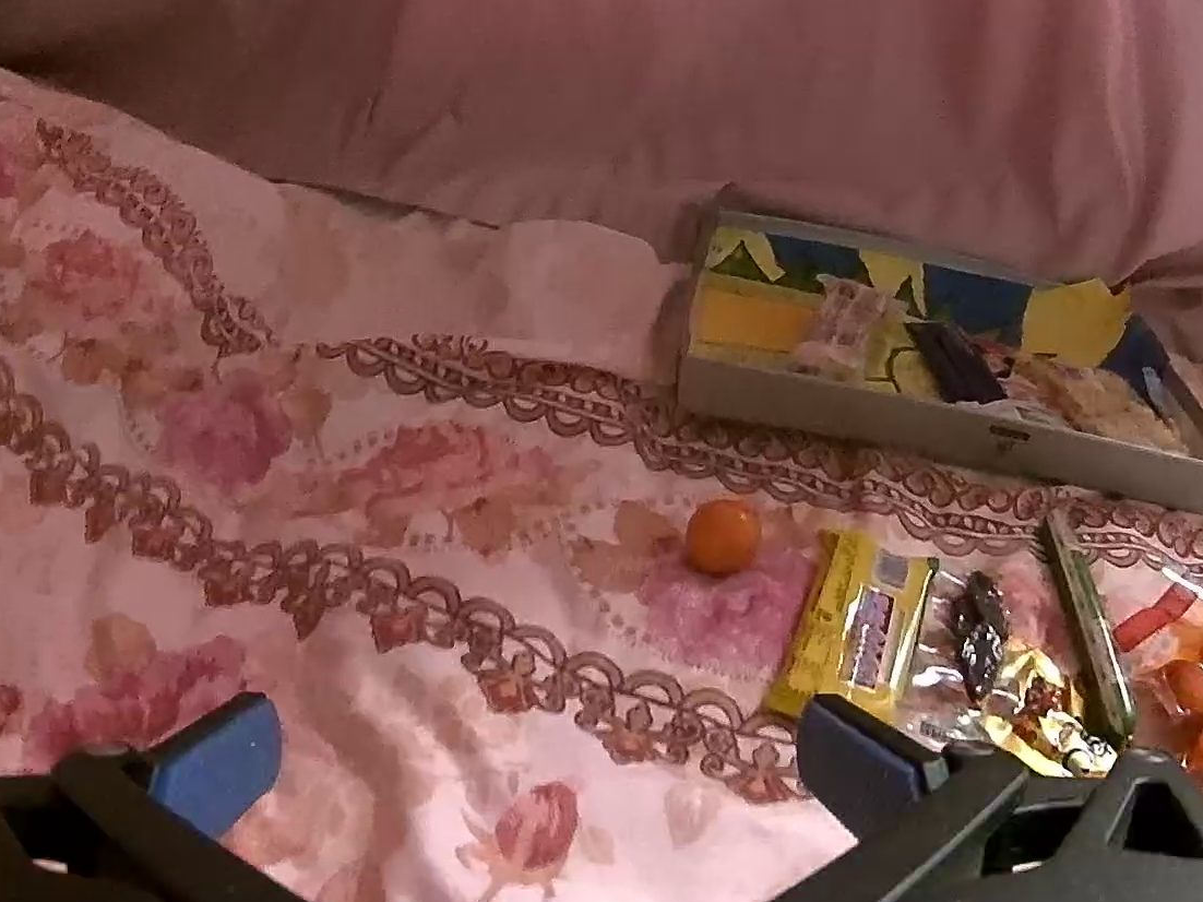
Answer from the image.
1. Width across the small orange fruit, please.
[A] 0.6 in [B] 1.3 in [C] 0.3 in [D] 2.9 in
B
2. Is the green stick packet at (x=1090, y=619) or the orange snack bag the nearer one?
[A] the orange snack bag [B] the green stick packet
A
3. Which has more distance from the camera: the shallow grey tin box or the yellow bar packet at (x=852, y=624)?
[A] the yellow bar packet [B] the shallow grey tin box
B
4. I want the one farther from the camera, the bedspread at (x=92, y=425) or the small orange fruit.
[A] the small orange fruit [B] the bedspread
B
